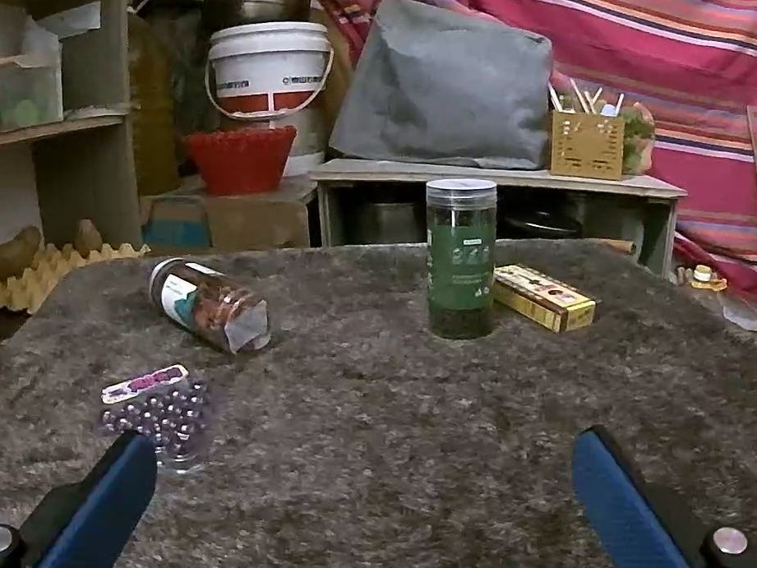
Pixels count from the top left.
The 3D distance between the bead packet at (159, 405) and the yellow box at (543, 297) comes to 337 millimetres.
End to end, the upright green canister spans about 133 millimetres.
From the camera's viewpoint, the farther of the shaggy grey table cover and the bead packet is the bead packet.
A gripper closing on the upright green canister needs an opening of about 55 millimetres.
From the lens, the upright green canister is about 401 millimetres away.
